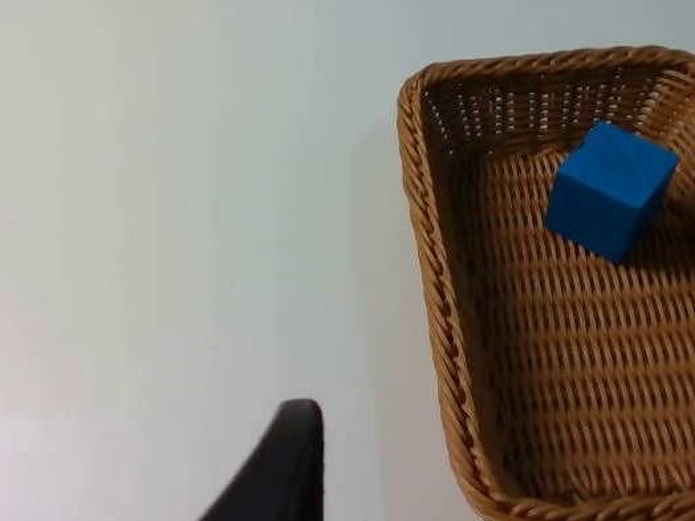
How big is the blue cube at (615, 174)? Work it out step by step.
Actual size ≈ 7.0 cm
Opposite edges: (580, 244), (635, 135)
Size in pixels = √((635 − 580)² + (244 − 135)²) = 122 px
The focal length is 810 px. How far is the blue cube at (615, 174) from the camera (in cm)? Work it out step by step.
Depth = focal length × actual size / size in pixels = 810 × 7.0 / 122 = 46.5 cm
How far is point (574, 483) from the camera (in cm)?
39.5
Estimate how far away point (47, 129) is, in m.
0.594
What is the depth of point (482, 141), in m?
0.542
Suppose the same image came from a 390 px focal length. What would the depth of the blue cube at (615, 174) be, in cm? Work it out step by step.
Depth = focal length × actual size / size in pixels = 390 × 7.0 / 122 = 22.4 cm
